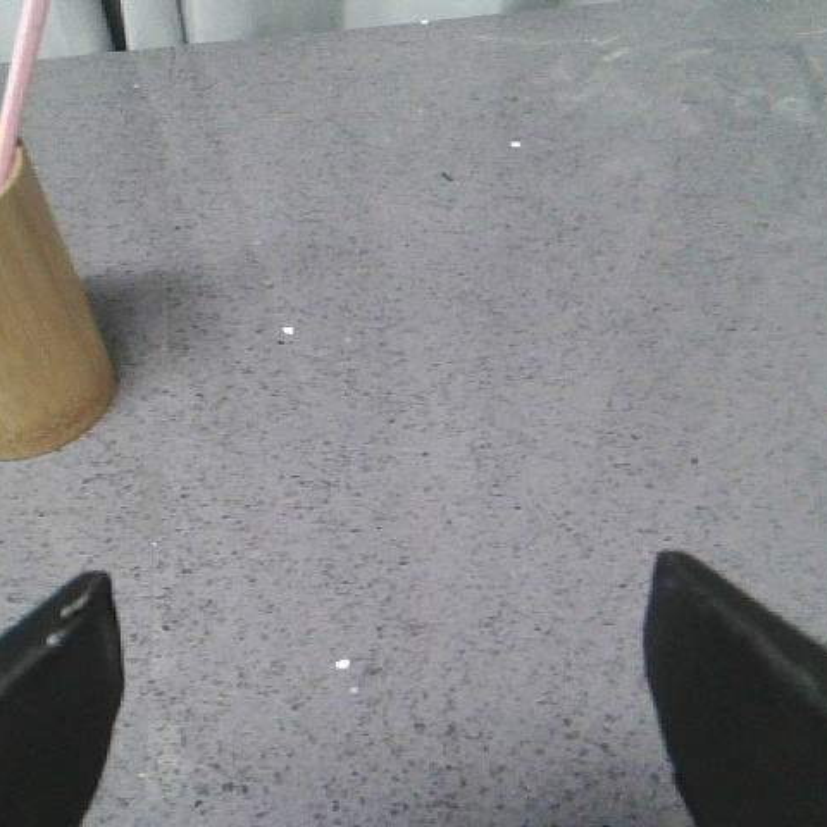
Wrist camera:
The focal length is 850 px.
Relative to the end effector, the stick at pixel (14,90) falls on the left.
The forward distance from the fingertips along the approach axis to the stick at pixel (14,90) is 225 mm.
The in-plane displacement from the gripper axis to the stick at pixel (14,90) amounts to 134 mm to the left and 65 mm up.
